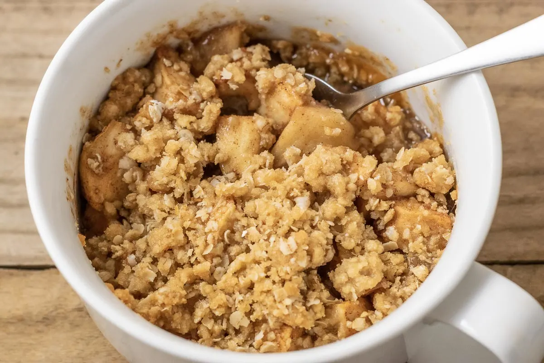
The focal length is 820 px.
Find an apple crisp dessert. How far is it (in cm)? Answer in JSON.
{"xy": [259, 194], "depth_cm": 17.2}
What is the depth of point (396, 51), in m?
0.183
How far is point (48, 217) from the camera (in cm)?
15.4
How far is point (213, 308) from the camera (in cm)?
16.2
